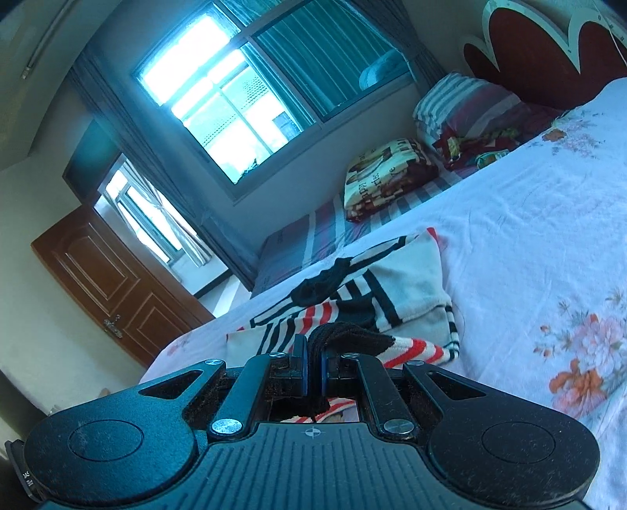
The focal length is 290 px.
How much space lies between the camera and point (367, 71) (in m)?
1.721

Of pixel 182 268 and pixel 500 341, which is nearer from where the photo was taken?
pixel 500 341

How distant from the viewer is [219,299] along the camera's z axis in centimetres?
347.8

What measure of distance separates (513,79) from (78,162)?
3258 millimetres

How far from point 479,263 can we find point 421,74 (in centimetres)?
170.0

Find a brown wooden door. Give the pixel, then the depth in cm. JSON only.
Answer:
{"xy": [113, 283], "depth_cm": 203.9}

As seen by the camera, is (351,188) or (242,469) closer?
(242,469)

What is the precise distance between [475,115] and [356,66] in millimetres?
1069

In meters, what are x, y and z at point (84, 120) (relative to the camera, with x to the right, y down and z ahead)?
(-1.885, -1.238, 1.605)

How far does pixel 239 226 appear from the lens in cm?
214.2

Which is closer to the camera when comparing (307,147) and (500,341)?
(500,341)

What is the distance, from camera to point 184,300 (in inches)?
102.70

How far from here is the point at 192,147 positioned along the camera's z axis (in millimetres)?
1855

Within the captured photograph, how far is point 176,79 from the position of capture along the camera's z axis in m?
1.649

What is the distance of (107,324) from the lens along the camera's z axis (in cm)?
187.1

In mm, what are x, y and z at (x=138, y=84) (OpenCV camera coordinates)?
(-1335, -1422, 1585)

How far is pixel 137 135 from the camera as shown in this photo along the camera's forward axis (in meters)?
1.628

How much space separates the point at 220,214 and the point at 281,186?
0.517 m
